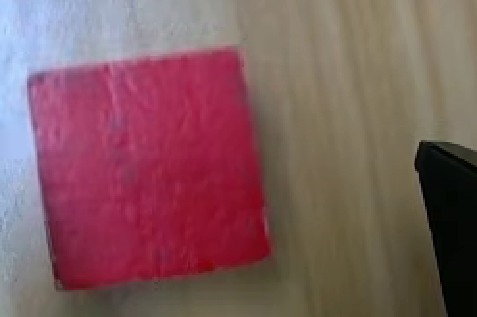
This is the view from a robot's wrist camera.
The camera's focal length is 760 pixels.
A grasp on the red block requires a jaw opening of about 4.0 cm.
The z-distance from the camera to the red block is 13.7 cm.
